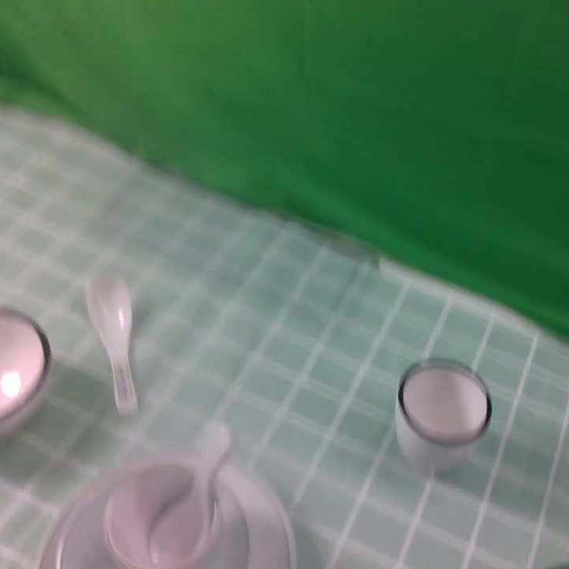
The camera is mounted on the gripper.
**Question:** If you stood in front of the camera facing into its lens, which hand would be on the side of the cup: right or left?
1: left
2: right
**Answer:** 1

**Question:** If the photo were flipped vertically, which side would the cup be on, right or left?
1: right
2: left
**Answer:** 1

